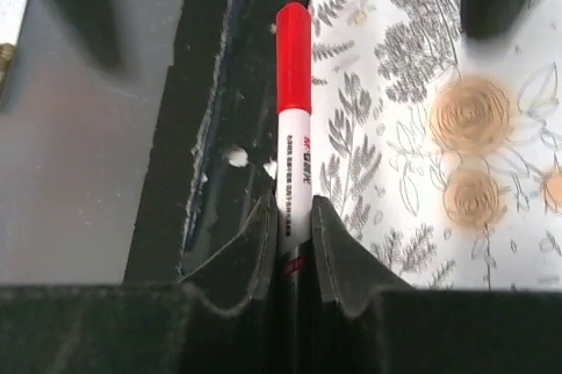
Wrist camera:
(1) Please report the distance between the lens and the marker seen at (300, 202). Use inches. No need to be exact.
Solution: 5 in from the camera.
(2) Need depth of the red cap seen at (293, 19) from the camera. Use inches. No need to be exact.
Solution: The camera is 6 in from the red cap seen at (293, 19).
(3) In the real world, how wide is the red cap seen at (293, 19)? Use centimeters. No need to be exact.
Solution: roughly 1 cm
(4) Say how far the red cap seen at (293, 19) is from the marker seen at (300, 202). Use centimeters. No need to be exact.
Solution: Straight line: 6 cm.
